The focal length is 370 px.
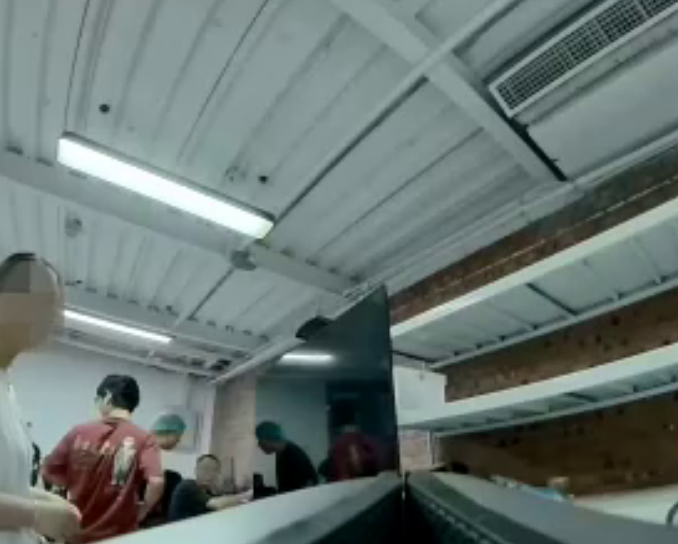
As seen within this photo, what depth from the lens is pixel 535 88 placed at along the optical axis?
1349 millimetres

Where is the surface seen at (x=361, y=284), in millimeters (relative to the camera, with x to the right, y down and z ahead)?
(191, 108, 3257)

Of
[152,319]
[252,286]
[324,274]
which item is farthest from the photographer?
[152,319]

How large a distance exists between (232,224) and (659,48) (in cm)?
222.5

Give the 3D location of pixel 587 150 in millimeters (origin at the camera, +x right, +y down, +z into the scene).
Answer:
(1180, -606, 1531)

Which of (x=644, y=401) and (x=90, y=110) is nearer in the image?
(x=644, y=401)

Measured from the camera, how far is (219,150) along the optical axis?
85.14 inches

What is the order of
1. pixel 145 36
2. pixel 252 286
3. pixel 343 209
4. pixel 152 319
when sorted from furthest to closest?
pixel 152 319 → pixel 252 286 → pixel 343 209 → pixel 145 36

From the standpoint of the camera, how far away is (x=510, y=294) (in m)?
1.375

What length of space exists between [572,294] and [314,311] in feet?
9.389

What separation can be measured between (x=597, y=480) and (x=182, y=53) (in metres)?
2.723

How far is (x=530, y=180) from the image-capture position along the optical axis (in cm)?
215.4

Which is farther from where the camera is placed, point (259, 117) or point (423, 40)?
point (259, 117)

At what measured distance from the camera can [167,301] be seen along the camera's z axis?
161.50 inches

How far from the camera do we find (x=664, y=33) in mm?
1007

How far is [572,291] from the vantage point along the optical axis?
1.357 m

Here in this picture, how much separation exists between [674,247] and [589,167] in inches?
29.63

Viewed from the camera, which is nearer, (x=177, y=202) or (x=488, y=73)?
(x=488, y=73)

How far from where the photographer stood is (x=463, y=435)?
6.336 ft

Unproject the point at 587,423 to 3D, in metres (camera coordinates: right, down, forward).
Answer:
(1.101, 0.688, 1.387)

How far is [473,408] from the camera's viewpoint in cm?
124.7

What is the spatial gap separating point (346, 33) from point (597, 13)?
41.16 inches

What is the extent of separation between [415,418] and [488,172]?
155.4 centimetres
